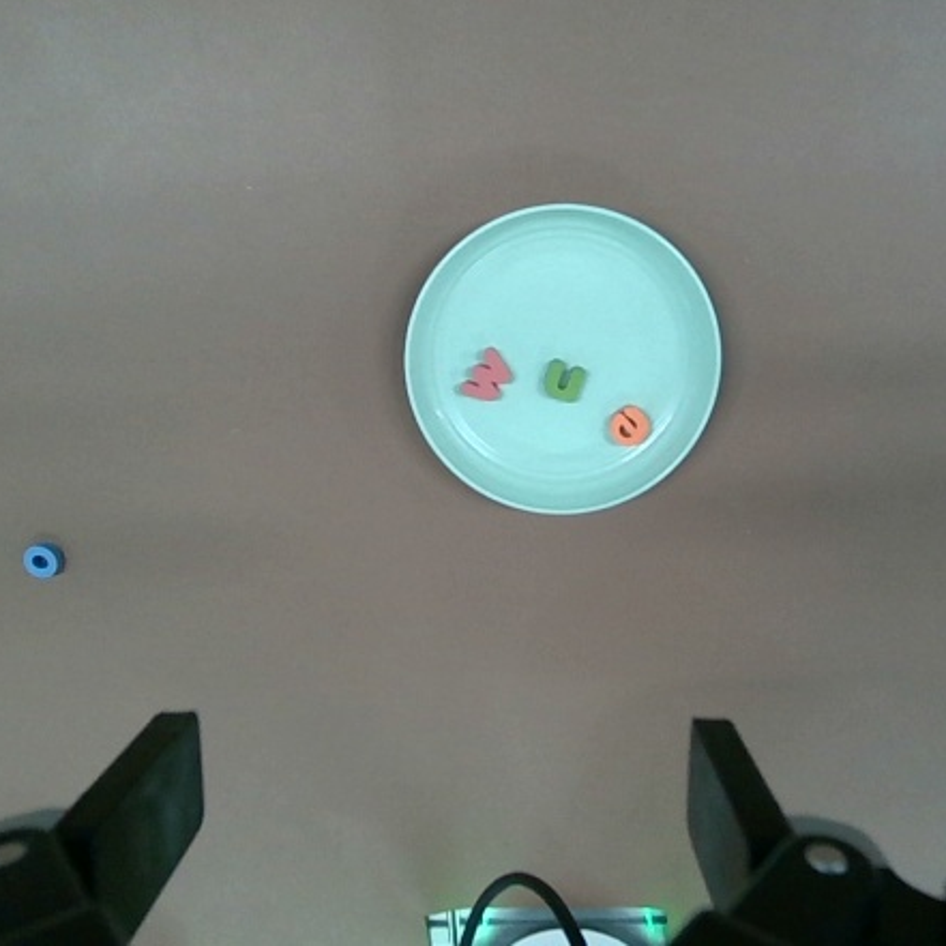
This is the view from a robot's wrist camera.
What's the straight-line gap from fingertip to the round pale mint-green shallow plate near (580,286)? Use cm.
40.0
